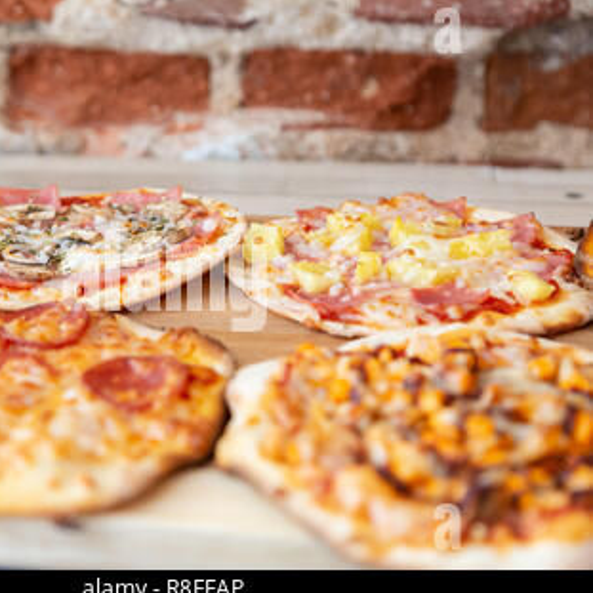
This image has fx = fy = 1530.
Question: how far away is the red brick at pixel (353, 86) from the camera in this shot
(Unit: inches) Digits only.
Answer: 51.7

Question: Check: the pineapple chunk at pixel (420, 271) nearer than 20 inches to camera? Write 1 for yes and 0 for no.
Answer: 0

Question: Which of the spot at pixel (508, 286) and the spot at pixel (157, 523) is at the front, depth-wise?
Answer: spot at pixel (157, 523)

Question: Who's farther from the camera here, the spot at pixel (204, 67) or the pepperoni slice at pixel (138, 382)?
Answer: spot at pixel (204, 67)

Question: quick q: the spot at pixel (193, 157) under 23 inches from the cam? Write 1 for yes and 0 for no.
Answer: 0

